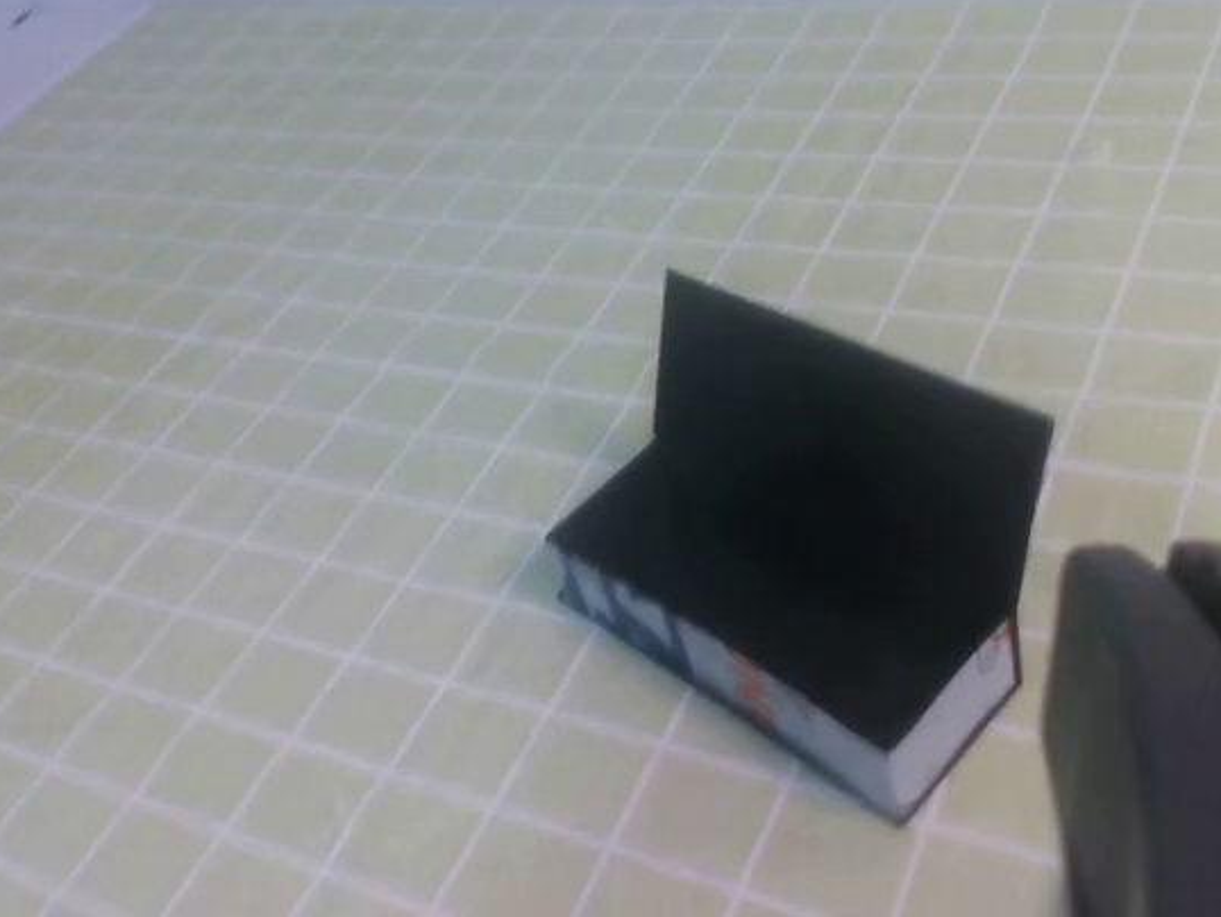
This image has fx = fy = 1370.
- width of the case located at (824, 554)? I need it in inches.
- Approx. 6.5 inches
